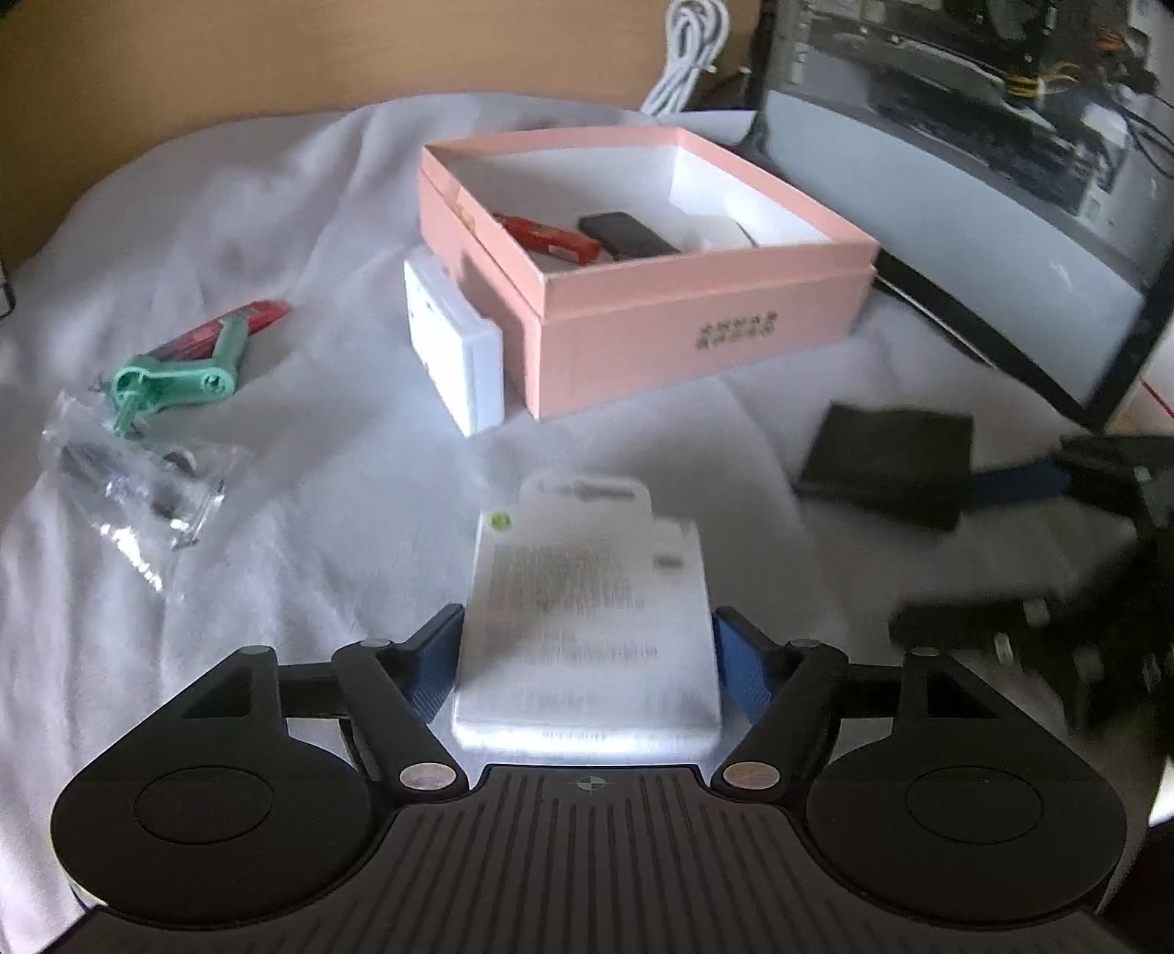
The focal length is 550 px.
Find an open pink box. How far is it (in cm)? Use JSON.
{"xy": [704, 331], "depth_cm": 22.6}
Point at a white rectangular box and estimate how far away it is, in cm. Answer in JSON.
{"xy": [455, 346], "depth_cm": 18.6}
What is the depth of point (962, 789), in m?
0.049
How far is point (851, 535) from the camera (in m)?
0.190
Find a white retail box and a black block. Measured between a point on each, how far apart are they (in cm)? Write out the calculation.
White retail box: at (587, 609), depth ≈ 13.0 cm
Black block: at (627, 232), depth ≈ 33.0 cm
Gap across the image ≈ 19.8 cm
Depth gap = 33.0 - 13.0 = 20.0 cm
Straight-line distance = sqrt(gap across the image^2 + depth gap^2) = sqrt(19.8^2 + 20.0^2) = 28.1 cm
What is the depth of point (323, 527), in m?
0.178
